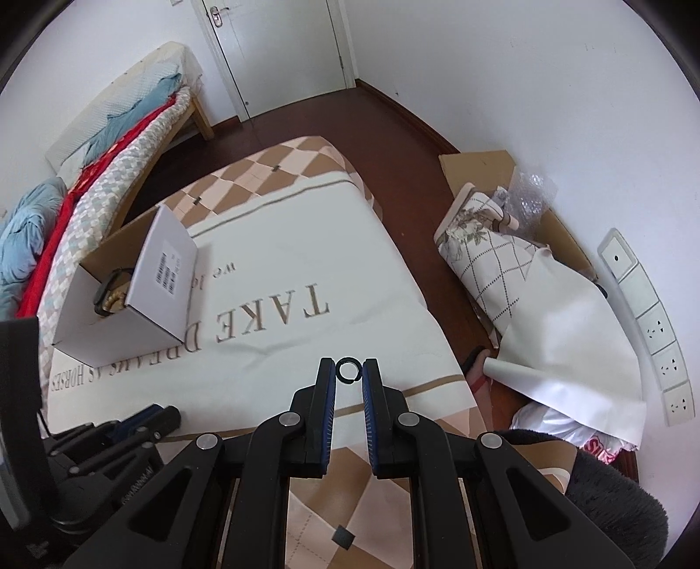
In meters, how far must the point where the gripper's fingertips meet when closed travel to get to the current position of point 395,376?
0.050

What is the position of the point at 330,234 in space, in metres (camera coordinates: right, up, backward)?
(-0.015, 0.056, -0.237)

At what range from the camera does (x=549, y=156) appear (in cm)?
44.9

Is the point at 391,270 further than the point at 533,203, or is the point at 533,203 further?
the point at 533,203

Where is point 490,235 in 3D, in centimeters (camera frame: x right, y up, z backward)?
(29.7, 12.9, -49.7)

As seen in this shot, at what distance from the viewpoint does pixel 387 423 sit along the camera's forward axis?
0.076 meters

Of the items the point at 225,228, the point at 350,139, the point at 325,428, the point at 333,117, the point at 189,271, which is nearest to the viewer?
the point at 325,428

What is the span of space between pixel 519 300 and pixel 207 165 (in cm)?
170.3

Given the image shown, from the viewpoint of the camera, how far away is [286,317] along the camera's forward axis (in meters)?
0.202

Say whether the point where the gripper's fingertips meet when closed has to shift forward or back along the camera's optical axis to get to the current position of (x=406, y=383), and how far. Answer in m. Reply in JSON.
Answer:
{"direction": "forward", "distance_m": 0.034}

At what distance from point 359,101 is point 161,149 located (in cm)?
125.4

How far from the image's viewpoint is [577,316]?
0.369 m

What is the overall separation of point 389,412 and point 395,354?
9.5 centimetres

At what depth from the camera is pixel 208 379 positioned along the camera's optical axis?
186 mm

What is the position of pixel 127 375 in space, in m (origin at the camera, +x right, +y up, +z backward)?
(-0.227, -0.080, -0.200)

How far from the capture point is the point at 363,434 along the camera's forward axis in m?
0.151

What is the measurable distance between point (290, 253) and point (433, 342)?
0.468 feet

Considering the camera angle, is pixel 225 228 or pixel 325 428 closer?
pixel 325 428

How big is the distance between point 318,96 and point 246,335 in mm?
2141

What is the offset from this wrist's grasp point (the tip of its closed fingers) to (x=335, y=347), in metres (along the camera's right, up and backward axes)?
(-0.009, 0.002, -0.055)

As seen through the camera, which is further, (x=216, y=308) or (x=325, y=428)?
(x=216, y=308)

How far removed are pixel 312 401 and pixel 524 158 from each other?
78.5 cm

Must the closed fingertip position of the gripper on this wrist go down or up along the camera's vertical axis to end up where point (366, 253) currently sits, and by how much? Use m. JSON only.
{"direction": "up", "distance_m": 0.073}

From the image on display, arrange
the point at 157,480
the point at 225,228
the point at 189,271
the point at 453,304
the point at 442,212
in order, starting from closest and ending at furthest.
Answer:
the point at 157,480 < the point at 189,271 < the point at 225,228 < the point at 453,304 < the point at 442,212

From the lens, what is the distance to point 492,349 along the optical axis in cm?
55.3

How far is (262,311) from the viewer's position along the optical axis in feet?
0.682

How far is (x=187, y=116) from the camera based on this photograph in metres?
1.165
